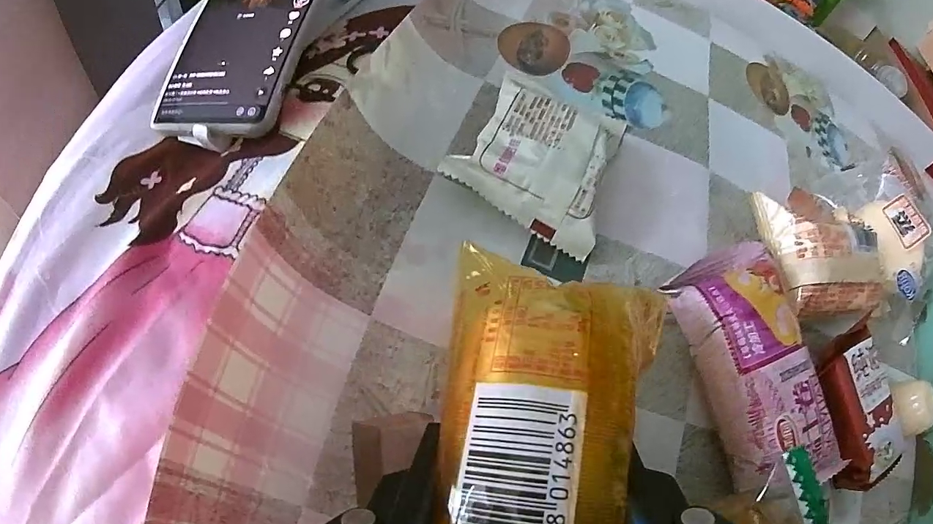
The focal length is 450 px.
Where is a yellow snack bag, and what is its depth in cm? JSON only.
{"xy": [545, 364], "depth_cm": 9.5}
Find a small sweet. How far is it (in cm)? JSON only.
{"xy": [729, 301], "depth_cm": 14.6}
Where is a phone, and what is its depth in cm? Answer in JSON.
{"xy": [265, 7], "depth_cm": 15.6}
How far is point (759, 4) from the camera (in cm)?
27.3
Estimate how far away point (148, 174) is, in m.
0.150
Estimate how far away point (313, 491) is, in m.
0.120
